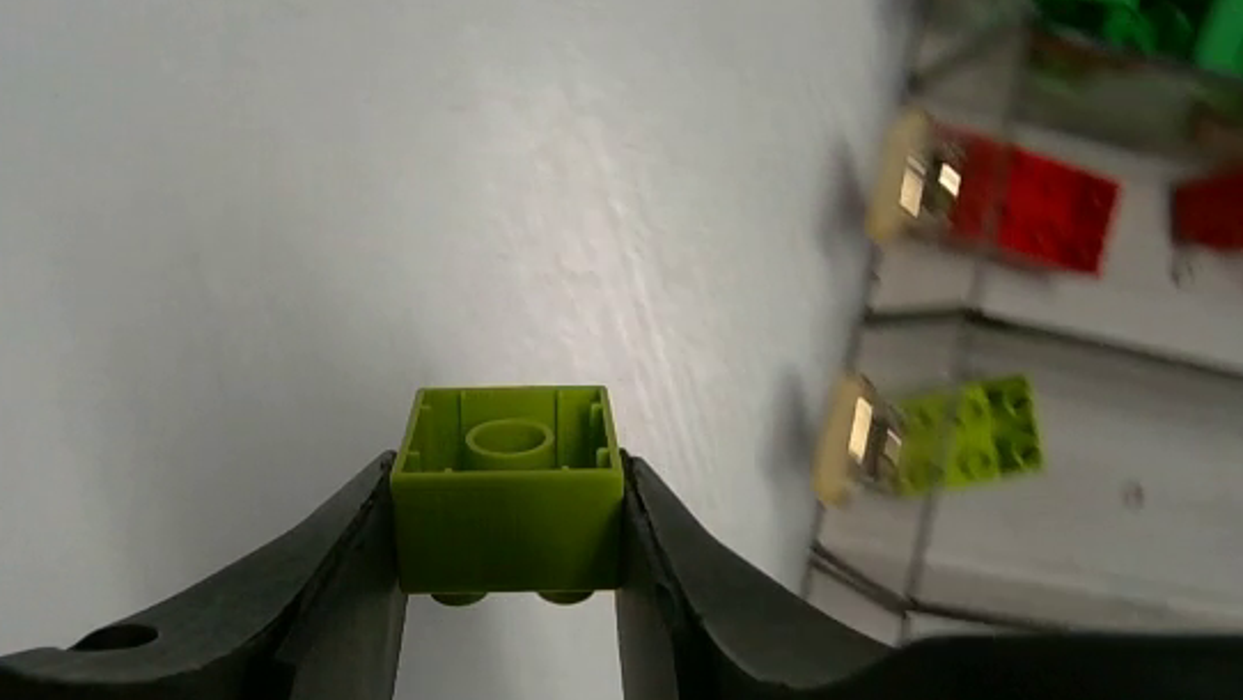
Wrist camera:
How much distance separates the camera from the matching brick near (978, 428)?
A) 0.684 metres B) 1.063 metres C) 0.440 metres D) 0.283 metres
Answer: D
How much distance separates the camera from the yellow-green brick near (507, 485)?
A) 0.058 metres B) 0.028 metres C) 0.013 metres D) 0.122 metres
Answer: D
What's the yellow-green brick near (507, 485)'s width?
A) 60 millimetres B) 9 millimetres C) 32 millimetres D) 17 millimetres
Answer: C
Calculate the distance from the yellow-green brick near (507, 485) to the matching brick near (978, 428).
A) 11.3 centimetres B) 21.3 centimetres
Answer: B
